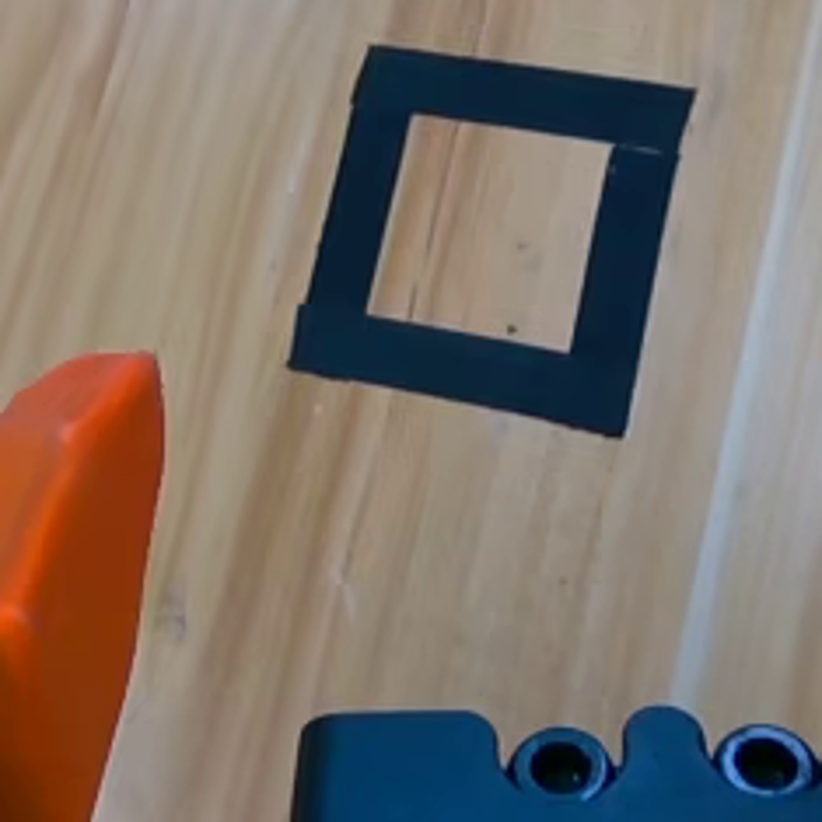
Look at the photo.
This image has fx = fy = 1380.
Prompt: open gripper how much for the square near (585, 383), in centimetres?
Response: Close to 10.1 cm.

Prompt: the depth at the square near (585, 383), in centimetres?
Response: The camera is 38.4 cm from the square near (585, 383).

